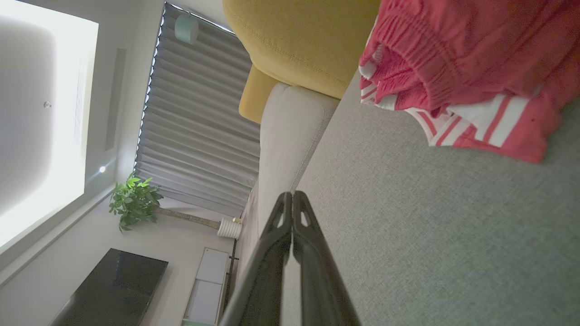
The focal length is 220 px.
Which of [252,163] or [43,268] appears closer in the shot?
[43,268]

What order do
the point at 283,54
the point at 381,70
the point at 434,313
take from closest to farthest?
1. the point at 434,313
2. the point at 381,70
3. the point at 283,54

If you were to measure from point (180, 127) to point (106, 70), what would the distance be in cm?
118.9

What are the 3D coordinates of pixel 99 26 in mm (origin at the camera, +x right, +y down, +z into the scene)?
(-2165, -1761, 2403)

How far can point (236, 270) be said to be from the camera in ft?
9.89

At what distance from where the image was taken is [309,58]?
49.4cm

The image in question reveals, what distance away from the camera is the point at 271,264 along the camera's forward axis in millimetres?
68

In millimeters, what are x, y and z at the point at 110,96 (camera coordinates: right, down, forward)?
(-2548, -1202, 3078)

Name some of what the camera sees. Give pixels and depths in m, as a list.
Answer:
- dark screen [113, 290]: 2.346 m
- potted plant [133, 198]: 3.209 m
- garment [461, 63]: 0.110 m
- curtain [199, 113]: 3.662 m

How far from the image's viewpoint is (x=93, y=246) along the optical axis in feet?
8.98

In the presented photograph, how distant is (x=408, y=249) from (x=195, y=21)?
11.424ft

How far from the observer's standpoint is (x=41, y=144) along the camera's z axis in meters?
2.15

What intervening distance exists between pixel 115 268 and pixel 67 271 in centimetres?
46.6

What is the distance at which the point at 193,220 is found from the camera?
3.69 m

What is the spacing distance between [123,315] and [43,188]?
5.524 feet

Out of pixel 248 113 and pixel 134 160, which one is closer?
pixel 248 113

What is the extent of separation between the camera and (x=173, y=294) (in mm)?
2651

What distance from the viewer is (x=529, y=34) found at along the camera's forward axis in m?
0.10
